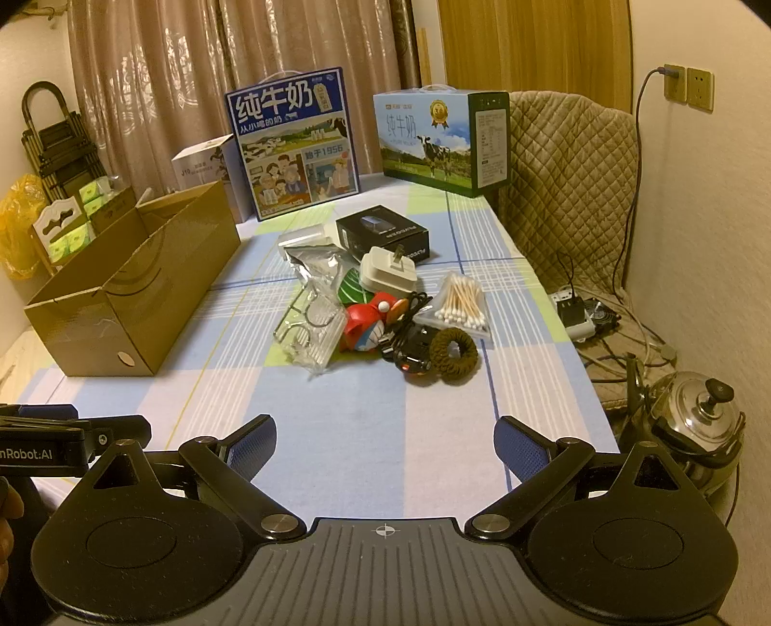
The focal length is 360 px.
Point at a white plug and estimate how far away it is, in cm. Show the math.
Pixel: (388, 275)
Edges: (359, 271), (415, 271)
Span in the image = 415 − 359 = 56 px
Real span ≈ 6.4 cm
Distance from the camera = focal length × real span / span in the image = 360 × 6.4 / 56 = 41.1 cm
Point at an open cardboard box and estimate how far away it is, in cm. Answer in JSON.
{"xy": [130, 289], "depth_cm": 32.9}
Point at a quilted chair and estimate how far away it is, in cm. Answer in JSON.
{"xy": [569, 193], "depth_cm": 75.8}
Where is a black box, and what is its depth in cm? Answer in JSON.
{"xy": [383, 234], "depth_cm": 45.9}
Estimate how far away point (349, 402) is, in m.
0.31
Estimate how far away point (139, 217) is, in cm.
56.4
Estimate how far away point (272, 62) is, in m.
1.25
